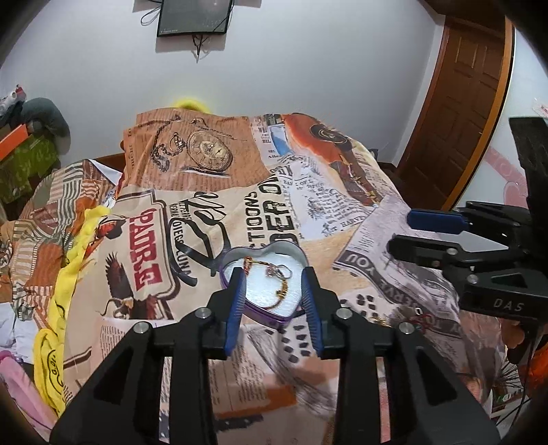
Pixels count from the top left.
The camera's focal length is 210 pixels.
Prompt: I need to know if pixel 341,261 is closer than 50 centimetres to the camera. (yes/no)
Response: Yes.

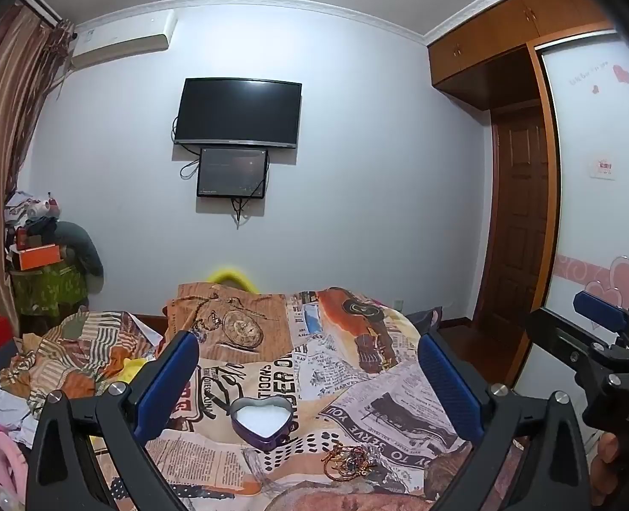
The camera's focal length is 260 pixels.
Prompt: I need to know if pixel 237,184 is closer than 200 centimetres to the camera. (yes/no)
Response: Yes.

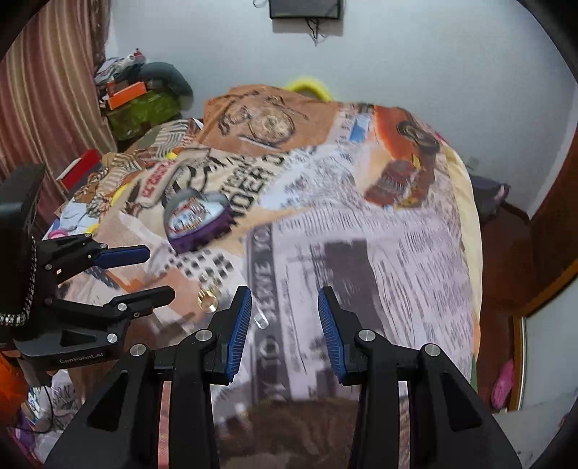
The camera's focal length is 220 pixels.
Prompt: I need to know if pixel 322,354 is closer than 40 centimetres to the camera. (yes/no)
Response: Yes.

